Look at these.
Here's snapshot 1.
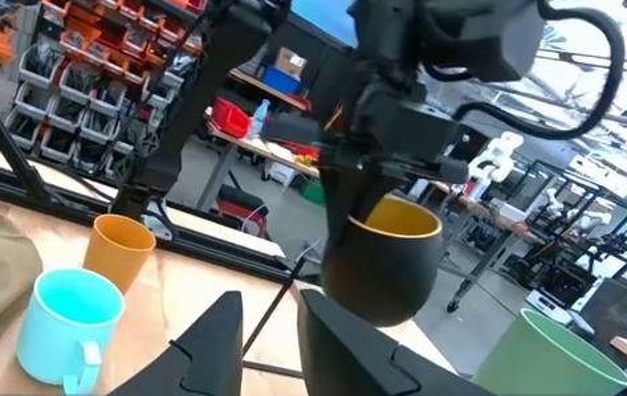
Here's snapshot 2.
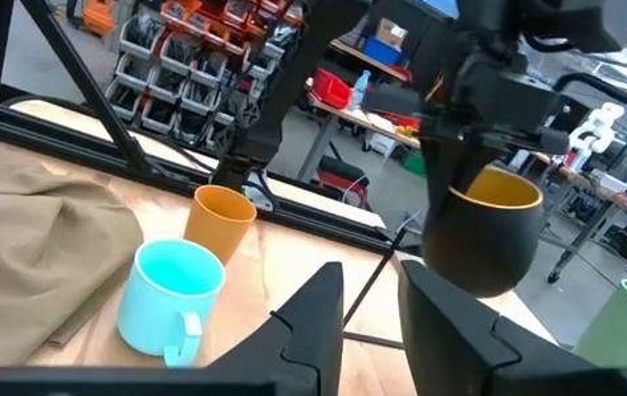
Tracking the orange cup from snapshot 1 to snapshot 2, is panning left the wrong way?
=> Yes
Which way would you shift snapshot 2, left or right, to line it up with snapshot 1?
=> Left
